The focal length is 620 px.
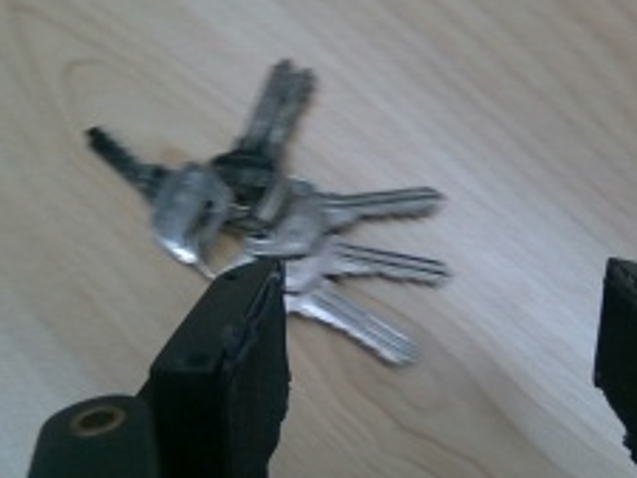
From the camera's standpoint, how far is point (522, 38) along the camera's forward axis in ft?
0.564

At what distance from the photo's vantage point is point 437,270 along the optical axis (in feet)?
0.508

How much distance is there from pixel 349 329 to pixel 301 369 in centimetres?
1.6

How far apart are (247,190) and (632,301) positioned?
105 mm

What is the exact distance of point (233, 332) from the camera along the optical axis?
0.076 meters

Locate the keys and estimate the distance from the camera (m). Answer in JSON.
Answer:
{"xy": [264, 213], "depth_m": 0.161}

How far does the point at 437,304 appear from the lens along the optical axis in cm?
15.3

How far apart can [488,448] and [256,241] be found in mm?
78

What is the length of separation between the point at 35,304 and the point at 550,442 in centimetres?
13.6

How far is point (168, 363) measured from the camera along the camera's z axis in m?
0.070

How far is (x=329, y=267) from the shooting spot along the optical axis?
0.159 m

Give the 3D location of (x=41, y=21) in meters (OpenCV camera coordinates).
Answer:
(-0.081, -0.064, 0.196)

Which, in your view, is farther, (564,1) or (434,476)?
(564,1)

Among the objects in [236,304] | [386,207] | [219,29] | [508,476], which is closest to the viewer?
[236,304]

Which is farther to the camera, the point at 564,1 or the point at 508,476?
the point at 564,1

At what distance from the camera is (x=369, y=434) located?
0.146m

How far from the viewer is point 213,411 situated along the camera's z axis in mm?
68

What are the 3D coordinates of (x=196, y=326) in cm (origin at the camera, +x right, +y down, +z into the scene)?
(-1.5, 1.1, 7.8)
